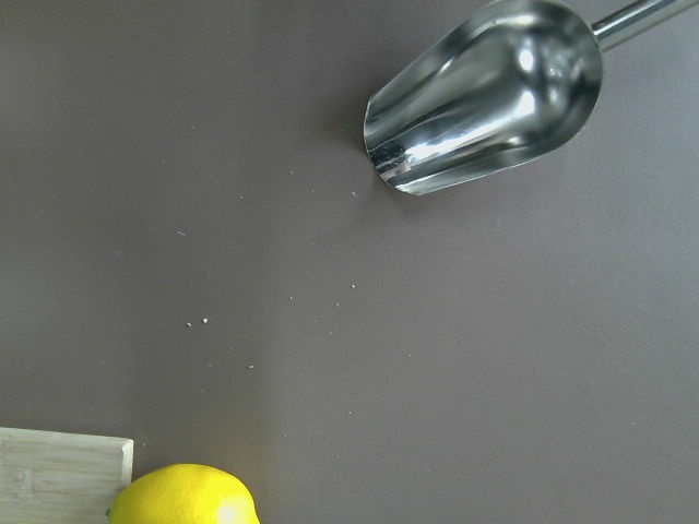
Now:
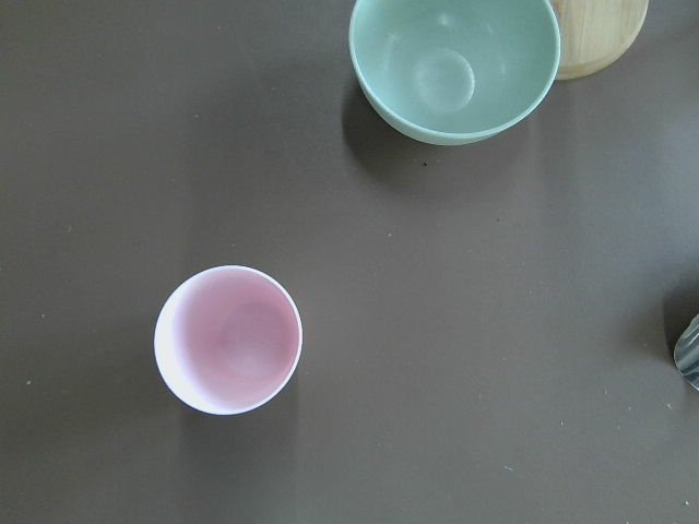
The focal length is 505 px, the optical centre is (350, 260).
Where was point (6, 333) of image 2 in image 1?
out of view
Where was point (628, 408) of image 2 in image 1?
[311, 191]
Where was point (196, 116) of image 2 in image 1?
out of view
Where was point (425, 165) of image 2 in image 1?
out of view
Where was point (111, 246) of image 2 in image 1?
out of view
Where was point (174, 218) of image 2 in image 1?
out of view
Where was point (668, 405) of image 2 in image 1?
[353, 193]
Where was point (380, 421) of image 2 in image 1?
[60, 175]
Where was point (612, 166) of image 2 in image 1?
out of view
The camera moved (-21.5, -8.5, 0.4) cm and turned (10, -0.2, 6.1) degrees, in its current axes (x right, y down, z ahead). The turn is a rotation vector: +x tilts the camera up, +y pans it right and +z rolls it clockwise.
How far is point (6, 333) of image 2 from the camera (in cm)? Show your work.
Match in image 1: out of view, so can't triangulate
Depth ≈ 34.1 cm
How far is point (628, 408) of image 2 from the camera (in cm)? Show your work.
Match in image 1: (311, 191)
Lens distortion: small
Without the rotation = (311, 191) rotated by (-10, 0.2, -6.1) degrees = (311, 284)
Parallax in x = 311 - 628 = -317 px
Pixels from centre = 311 - 350 = -39 px
Depth = (focal length · move right - pixels from centre · move ahead) / parallax = (505 · (-21.5) - (-39) · 0.4) / (-317) = (-10857.5 - (-15.6)) / (-317) = -10841.9 / (-317) = 34.2 cm
